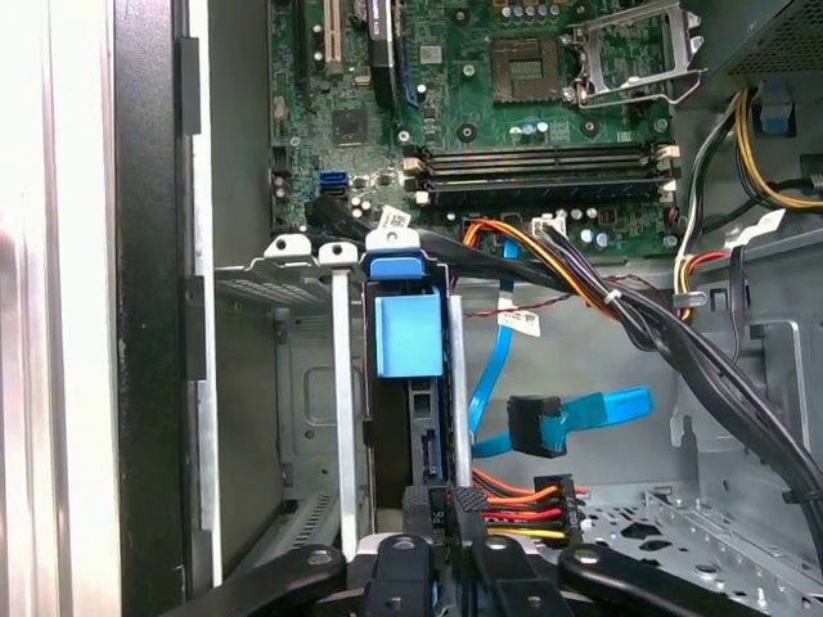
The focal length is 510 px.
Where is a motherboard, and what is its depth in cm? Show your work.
Position in the image: (430, 115)
Edges: (271, 128), (670, 128)
Size in the image = 670 - 271 = 399 px
Physical size ≈ 24.3 cm
Depth = focal length × physical size / size in the image = 510 × 24.3 / 399 = 31.1 cm
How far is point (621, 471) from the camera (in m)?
0.31
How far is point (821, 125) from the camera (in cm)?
31.7
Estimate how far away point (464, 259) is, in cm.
24.1
